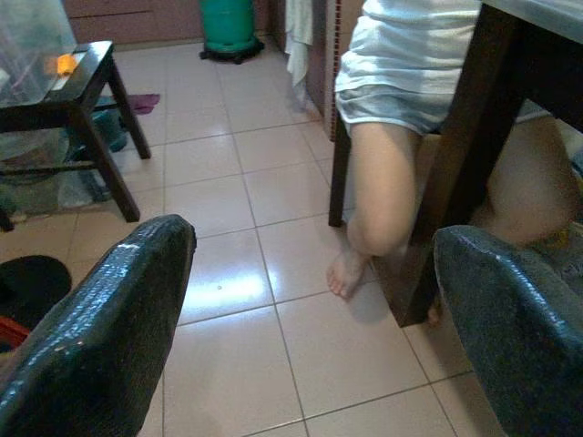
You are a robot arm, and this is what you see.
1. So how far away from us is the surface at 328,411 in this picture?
Along the camera's viewing axis, the surface at 328,411 is 0.761m out.
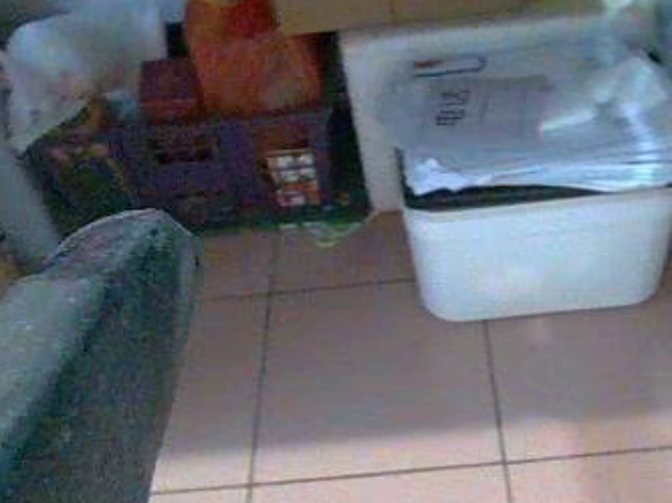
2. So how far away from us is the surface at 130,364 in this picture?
Along the camera's viewing axis, the surface at 130,364 is 0.081m out.
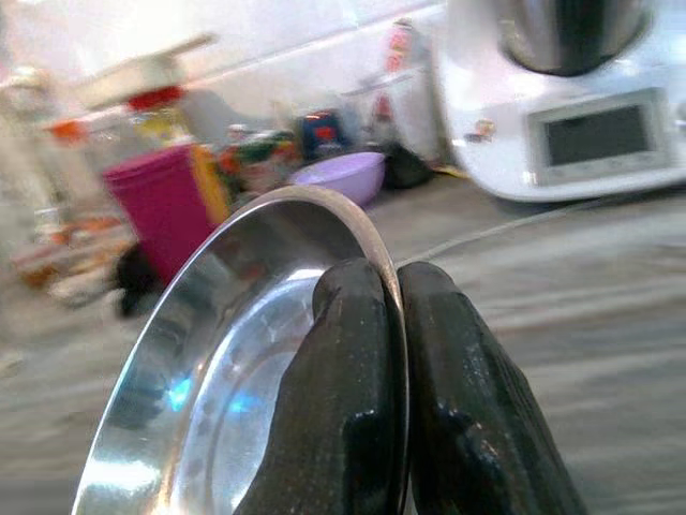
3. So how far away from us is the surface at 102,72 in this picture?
Along the camera's viewing axis, the surface at 102,72 is 0.751m out.
